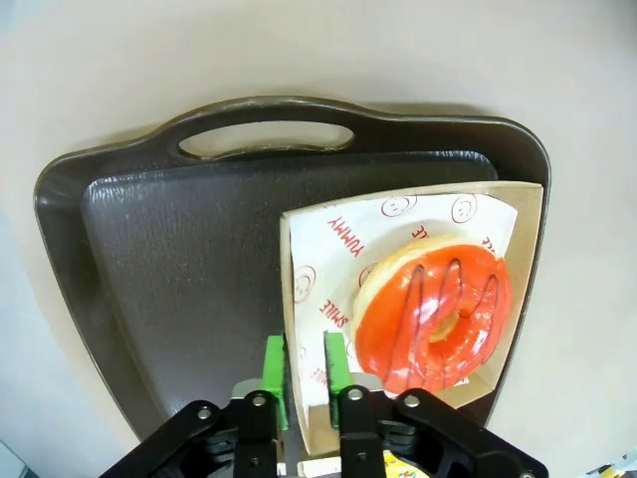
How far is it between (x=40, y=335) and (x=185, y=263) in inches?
7.20

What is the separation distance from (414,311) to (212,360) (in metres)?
0.155

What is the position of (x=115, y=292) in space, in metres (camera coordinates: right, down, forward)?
(-0.137, 0.033, 0.217)

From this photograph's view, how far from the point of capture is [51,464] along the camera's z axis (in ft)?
1.191

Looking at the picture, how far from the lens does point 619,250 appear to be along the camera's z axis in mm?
201

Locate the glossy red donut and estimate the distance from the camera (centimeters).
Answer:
(430, 310), 15.0 centimeters

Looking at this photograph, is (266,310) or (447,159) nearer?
(447,159)

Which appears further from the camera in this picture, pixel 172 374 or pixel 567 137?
pixel 172 374

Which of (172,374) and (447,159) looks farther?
(172,374)

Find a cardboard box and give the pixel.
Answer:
(310, 300)

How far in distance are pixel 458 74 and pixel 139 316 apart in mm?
246

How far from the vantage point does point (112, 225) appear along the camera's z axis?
0.198m

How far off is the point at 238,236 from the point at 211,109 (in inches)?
3.15

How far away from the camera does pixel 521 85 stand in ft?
0.532

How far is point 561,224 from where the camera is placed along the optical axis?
7.65 inches

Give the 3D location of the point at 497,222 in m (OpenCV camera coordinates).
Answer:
(0.091, -0.011, 0.168)

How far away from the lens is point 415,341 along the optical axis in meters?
0.153

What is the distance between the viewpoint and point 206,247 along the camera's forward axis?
0.202 meters

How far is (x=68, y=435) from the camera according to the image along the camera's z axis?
0.311 m
